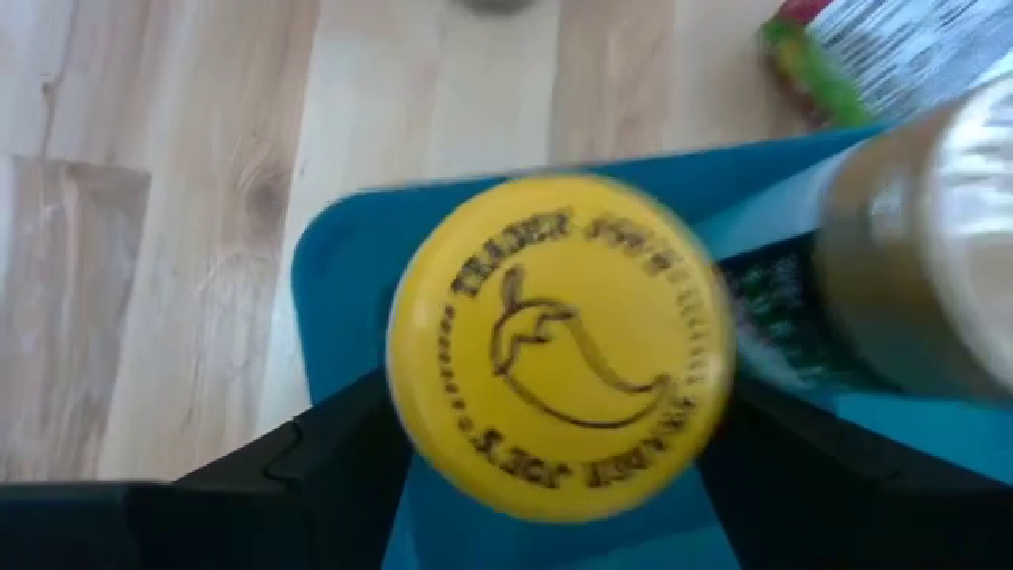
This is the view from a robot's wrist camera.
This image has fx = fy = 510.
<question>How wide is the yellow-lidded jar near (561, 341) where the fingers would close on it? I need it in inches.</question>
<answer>2 in.</answer>
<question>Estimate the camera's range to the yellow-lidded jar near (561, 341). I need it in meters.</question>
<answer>0.07 m.</answer>
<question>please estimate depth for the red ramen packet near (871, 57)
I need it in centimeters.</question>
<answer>17 cm.</answer>
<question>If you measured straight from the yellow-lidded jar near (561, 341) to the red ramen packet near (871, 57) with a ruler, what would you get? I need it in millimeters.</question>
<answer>179 mm.</answer>
